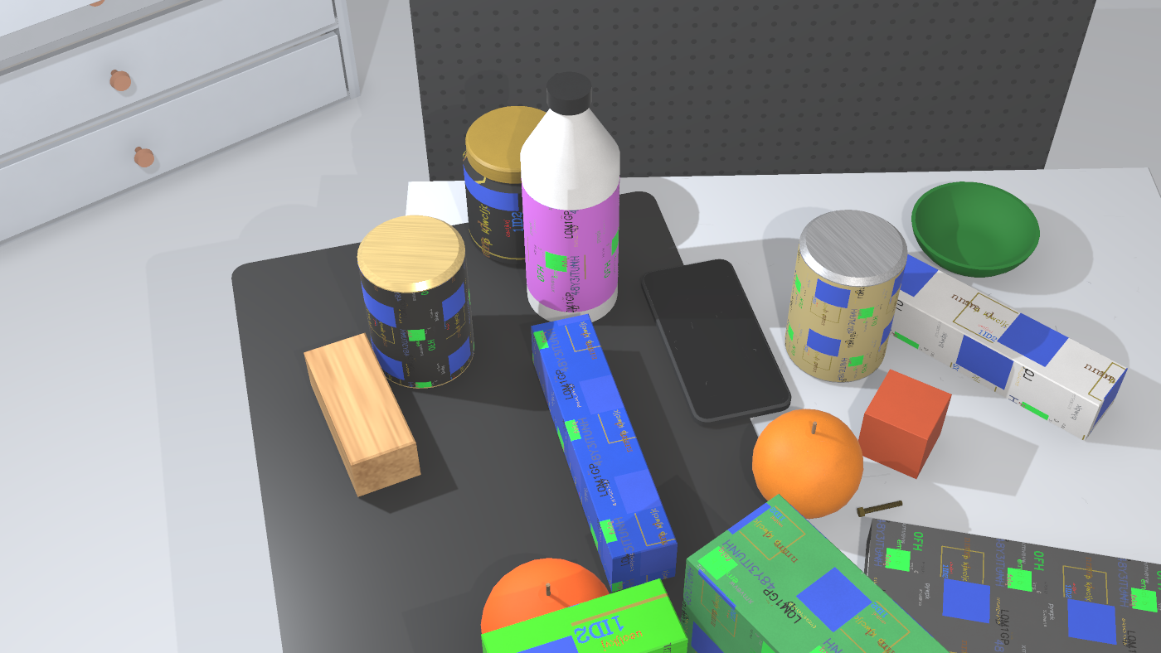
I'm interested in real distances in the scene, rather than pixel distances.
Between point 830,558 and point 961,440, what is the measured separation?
0.356 m

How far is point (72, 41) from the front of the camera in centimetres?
190.1

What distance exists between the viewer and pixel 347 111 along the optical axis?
2.230 m

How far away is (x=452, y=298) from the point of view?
3.253 ft

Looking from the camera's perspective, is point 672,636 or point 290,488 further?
point 290,488

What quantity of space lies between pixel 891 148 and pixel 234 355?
35.75 inches

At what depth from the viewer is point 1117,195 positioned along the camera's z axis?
1.181 m

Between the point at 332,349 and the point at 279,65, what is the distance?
46.73 inches

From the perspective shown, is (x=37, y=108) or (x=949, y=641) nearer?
(x=949, y=641)

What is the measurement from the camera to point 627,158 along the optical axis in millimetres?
1479

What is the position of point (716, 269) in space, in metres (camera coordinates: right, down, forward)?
(0.105, -0.044, 1.115)

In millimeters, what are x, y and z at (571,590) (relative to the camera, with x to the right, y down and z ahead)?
(-5, 155, 849)

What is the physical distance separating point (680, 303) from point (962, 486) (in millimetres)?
247

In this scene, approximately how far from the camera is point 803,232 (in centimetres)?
100.3

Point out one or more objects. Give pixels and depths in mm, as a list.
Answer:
- box [1005,350]: 1018 mm
- can [417,300]: 975 mm

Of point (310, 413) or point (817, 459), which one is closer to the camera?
point (817, 459)

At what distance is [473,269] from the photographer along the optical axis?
1128mm

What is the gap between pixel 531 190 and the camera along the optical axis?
3.288 ft
